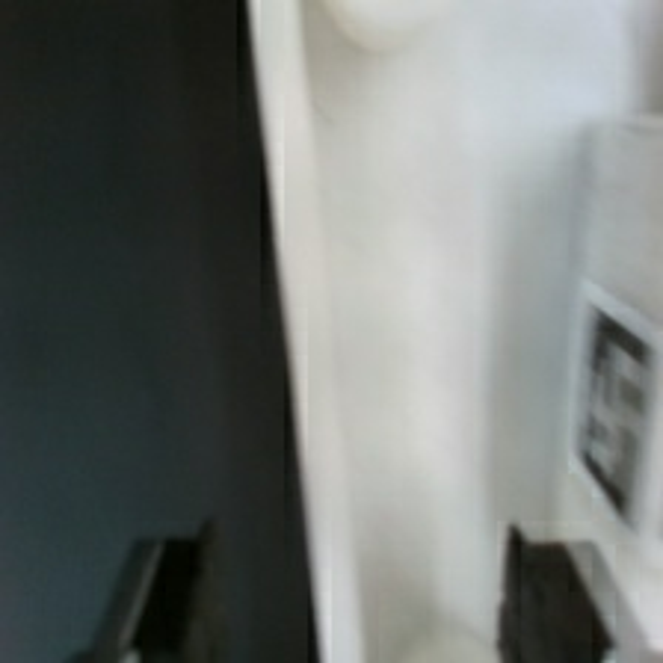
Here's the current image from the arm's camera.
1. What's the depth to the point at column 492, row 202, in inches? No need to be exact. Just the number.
4
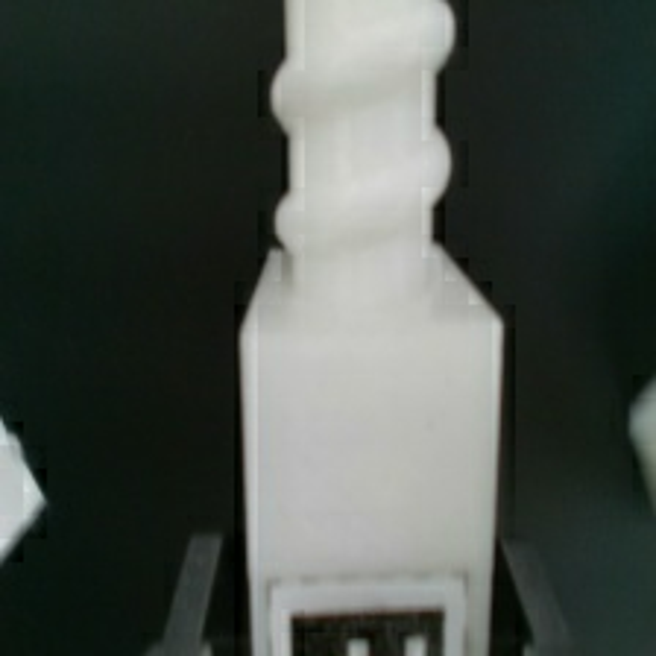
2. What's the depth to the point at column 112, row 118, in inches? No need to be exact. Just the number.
5
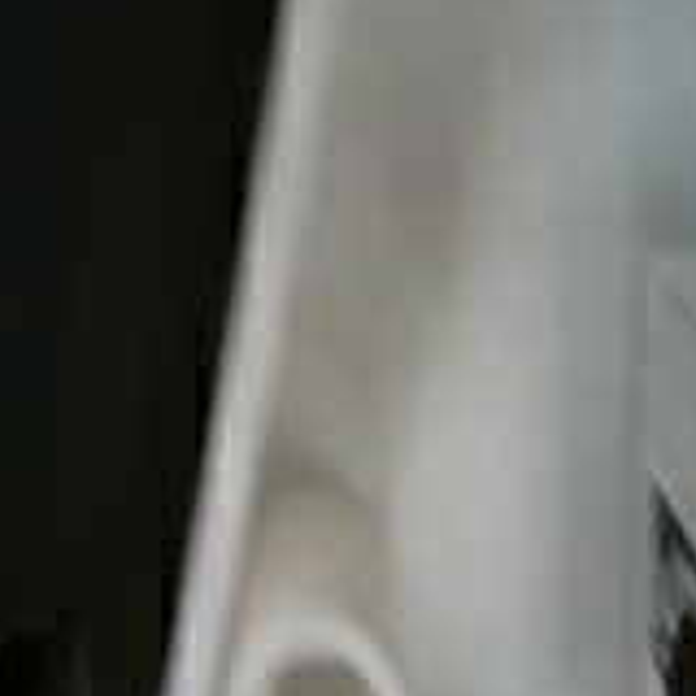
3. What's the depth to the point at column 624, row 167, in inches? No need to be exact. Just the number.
5
